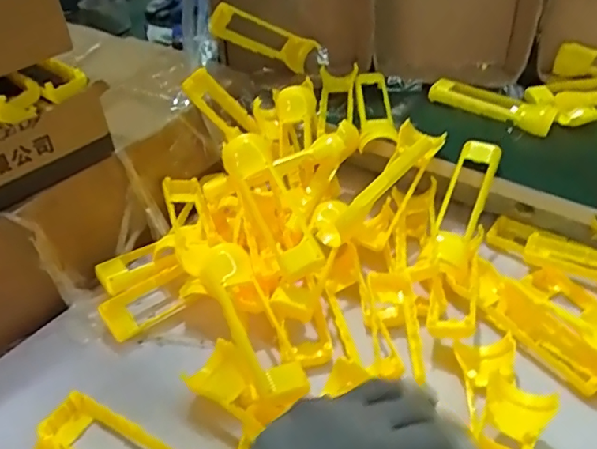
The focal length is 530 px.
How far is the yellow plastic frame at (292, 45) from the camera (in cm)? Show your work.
Edge pixels: (211, 15), (306, 58)
Real size ≈ 14.7 cm
Apparent size = √((306 - 211)² + (58 - 15)²) = 104 px
Depth = focal length × real size / apparent size = 530 × 14.7 / 104 = 74.9 cm
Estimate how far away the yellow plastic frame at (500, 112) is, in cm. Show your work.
Edge pixels: (428, 91), (552, 124)
Real size ≈ 16.9 cm
Apparent size = √((552 - 428)² + (124 - 91)²) = 128 px
Depth = focal length × real size / apparent size = 530 × 16.9 / 128 = 70.0 cm
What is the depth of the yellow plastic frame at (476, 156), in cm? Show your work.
Edge pixels: (483, 142), (437, 257)
Real size ≈ 13.5 cm
Apparent size = √((483 - 437)² + (257 - 142)²) = 124 px
Depth = focal length × real size / apparent size = 530 × 13.5 / 124 = 57.7 cm
